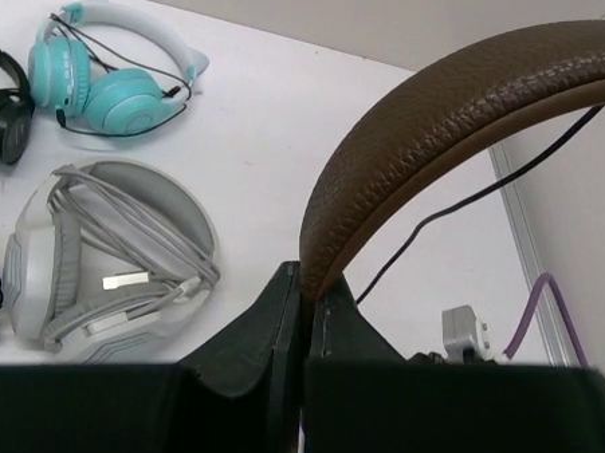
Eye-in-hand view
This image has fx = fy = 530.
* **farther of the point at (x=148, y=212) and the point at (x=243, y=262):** the point at (x=243, y=262)
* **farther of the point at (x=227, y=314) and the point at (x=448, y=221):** the point at (x=448, y=221)
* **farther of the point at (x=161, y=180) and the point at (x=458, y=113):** the point at (x=161, y=180)
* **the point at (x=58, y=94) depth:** 562 millimetres
